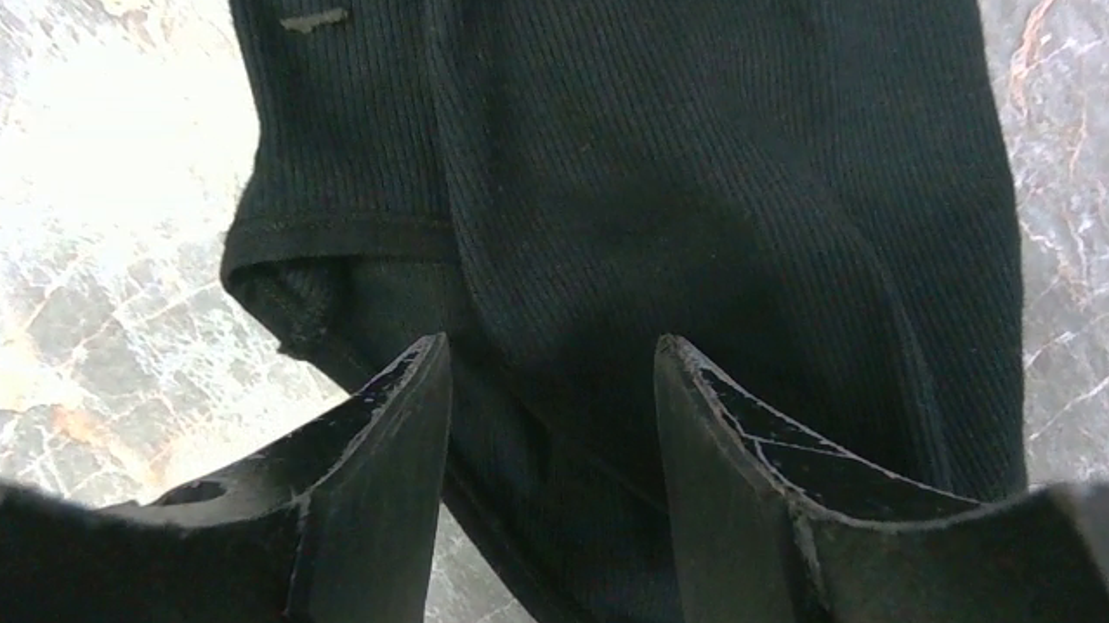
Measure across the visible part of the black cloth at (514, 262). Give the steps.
True span ≈ 16.0 cm
Opposite edges: (224, 262), (1017, 262)
Span in the image = 1017 − 224 = 793 px
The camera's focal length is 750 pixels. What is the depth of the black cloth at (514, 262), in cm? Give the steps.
Depth = focal length × true span ÷ span in the image = 750 × 16.0 ÷ 793 = 15.1 cm
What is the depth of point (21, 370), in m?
0.16
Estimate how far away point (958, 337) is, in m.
0.15
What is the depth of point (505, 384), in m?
0.15
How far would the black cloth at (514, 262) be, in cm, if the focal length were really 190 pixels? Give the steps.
Depth = focal length × true span ÷ span in the image = 190 × 16.0 ÷ 793 = 3.8 cm
